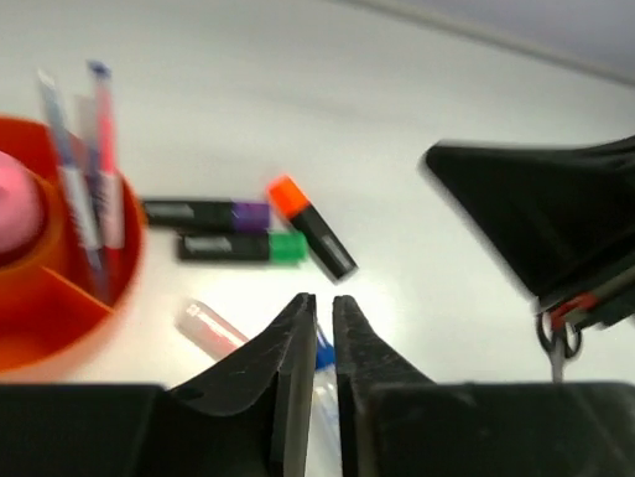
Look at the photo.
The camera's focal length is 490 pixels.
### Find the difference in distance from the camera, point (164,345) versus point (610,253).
Approx. 163 millimeters

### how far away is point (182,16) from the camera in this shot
Approx. 483 millimeters

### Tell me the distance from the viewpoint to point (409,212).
Approx. 494 millimeters

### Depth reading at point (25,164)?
Approx. 301 millimeters

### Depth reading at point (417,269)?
Approx. 470 millimeters

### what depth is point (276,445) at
Approx. 73 millimeters

